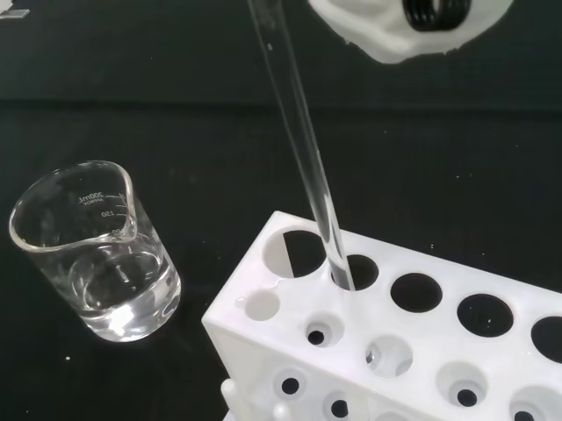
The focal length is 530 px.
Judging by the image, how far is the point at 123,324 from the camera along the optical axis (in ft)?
1.09

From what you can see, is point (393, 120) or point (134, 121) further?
point (134, 121)

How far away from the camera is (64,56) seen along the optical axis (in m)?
0.61

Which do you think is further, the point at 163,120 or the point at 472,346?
the point at 163,120

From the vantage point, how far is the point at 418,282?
0.794 feet

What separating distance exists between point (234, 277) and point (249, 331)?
30 mm

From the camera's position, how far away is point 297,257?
0.28 meters

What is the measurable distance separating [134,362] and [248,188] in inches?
6.12

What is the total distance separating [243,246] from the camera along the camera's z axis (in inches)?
14.99

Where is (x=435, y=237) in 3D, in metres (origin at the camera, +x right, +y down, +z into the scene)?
(0.101, 0.017, 0.360)

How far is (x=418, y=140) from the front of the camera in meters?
0.42

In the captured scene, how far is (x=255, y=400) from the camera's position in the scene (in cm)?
28.8

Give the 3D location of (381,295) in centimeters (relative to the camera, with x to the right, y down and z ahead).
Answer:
(4.3, 3.7, 23.3)

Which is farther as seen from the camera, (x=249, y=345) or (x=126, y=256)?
(x=126, y=256)

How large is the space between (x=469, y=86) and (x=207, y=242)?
0.26 m

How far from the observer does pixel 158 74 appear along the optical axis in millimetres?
551

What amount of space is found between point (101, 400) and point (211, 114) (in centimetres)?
26.9

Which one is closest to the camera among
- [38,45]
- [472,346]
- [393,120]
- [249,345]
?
[472,346]

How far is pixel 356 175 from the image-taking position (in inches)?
16.13

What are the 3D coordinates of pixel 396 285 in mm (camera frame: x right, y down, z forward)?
(51, 34, 242)

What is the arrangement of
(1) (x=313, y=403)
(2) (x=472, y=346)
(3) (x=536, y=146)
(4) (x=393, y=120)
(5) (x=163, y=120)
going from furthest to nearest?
(5) (x=163, y=120) > (4) (x=393, y=120) > (3) (x=536, y=146) > (1) (x=313, y=403) > (2) (x=472, y=346)

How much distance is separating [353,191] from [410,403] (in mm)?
216

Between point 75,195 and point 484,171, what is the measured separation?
0.28 m
